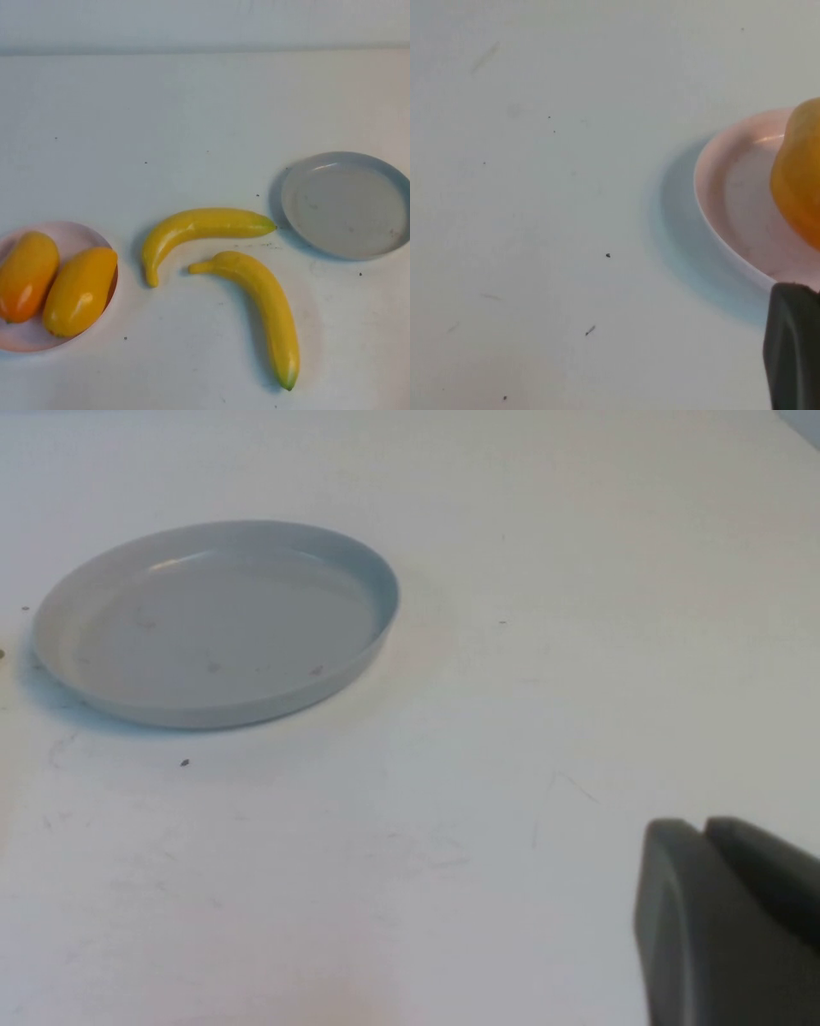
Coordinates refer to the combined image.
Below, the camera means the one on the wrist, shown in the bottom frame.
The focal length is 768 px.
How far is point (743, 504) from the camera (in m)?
0.559
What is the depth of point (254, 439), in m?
0.645
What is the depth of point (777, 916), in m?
0.087
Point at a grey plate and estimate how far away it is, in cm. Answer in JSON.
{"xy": [212, 624], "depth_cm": 43.3}
